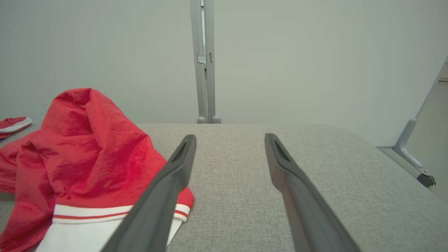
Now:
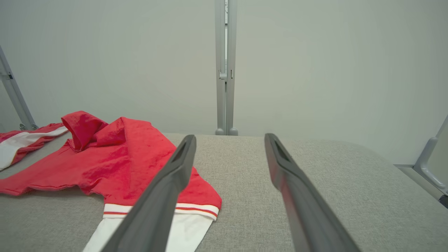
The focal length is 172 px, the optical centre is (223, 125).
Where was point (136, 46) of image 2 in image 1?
[103, 29]
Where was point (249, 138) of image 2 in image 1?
[229, 126]
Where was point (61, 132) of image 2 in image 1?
[18, 127]
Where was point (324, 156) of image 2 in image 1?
[307, 141]
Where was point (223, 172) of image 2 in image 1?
[198, 164]
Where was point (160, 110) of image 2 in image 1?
[135, 100]
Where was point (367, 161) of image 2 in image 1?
[350, 145]
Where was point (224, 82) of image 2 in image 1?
[204, 68]
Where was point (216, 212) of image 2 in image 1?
[186, 211]
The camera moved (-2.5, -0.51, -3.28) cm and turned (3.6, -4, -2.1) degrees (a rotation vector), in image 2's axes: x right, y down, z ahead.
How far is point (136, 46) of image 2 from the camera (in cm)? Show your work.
In image 1: (103, 29)
Lens distortion: small
Corrected for the turn = (103, 29) rotated by (-3.6, 4, 2.1) degrees = (127, 43)
Shift in x = 127 - 136 = -9 px, too small to triangulate
Depth: about 68.0 cm
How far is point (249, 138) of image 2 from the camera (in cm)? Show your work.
In image 1: (229, 126)
Lens distortion: small
Corrected for the turn = (229, 126) rotated by (-3.6, 4, 2.1) degrees = (241, 137)
Shift in x = 241 - 249 = -8 px, too small to triangulate
Depth: about 47.8 cm
